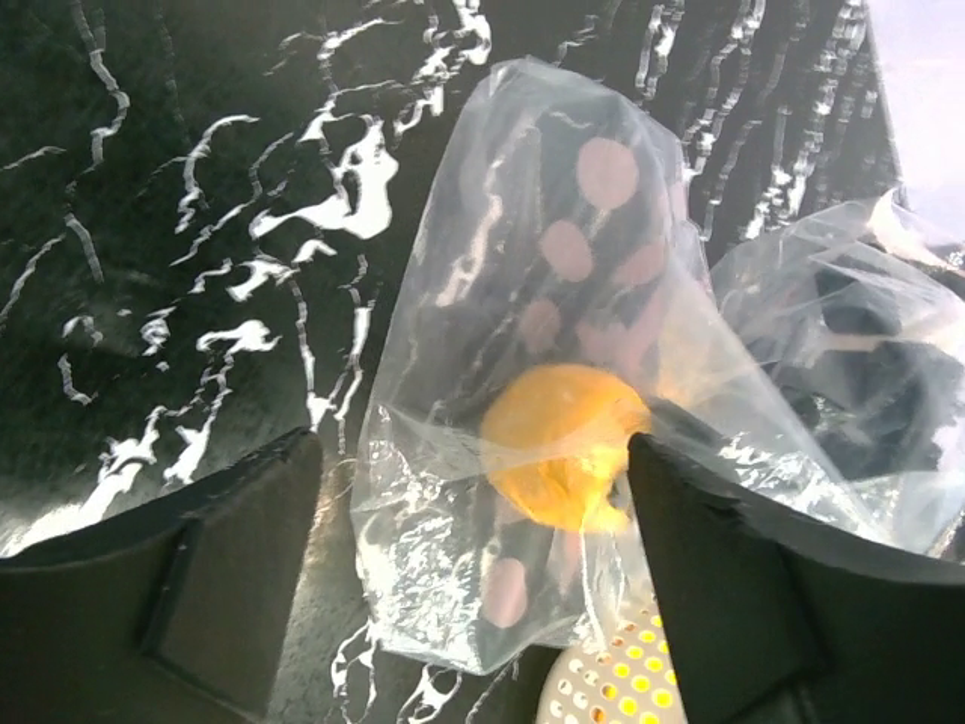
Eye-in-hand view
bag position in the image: (514,272)
